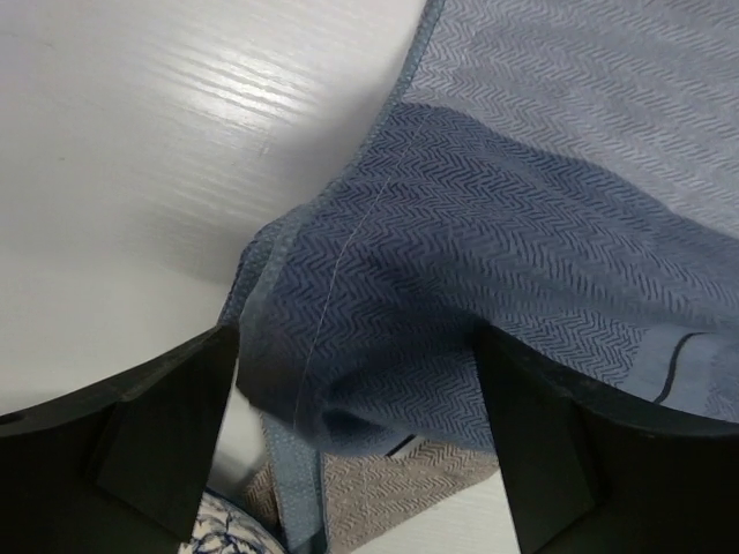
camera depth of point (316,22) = 16.1cm
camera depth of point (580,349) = 15.0cm
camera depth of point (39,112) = 16.1cm
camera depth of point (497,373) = 12.6cm
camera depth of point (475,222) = 13.6cm
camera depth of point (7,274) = 17.6cm
